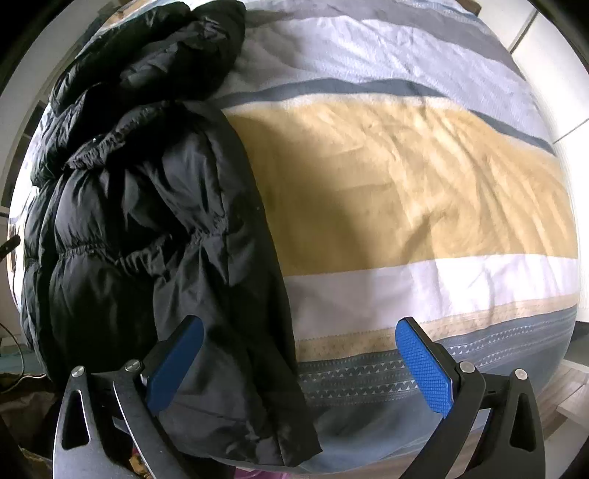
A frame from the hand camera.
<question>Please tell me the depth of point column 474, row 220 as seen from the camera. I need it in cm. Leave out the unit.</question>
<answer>26.0</answer>
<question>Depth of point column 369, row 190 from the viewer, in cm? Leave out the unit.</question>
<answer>28.0</answer>
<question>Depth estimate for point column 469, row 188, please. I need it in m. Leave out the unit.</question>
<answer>0.263</answer>
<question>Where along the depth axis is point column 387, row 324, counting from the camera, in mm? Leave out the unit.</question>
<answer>265</answer>
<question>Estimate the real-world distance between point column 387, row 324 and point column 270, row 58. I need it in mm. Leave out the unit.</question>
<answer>496</answer>
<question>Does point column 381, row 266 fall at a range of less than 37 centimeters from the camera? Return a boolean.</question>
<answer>True</answer>
